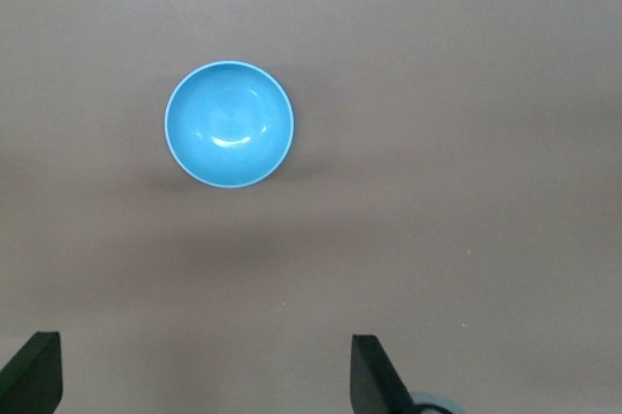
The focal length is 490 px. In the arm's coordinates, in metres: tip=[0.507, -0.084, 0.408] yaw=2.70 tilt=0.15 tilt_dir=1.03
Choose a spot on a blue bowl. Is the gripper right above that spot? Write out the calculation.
Blue bowl: at (228, 113)
Going straight down, the gripper lands at: (235, 132)
Gap right in the picture ≈ -0.008 m
Gap up in the picture ≈ 0.022 m
Picture right, in the arm's axes = (cos(yaw), sin(yaw)) = (cos(2.70), sin(2.70)) = (-0.904, 0.427)
Picture up, in the arm's axes = (-sin(yaw), cos(yaw)) = (-0.427, -0.904)
Move = gap right × picture right + gap up × picture up = -0.008 × (-0.904, 0.427) + 0.022 × (-0.427, -0.904) = (-0.002, -0.023) m
New position = tip + move = (0.507, -0.084) + (-0.002, -0.023) = (0.505, -0.107) m
Distance to move = √((-0.002)² + (-0.023)²) = 0.023 m
Lined up (within 0.02 m)? 0.023 ≥ 0.02, so no
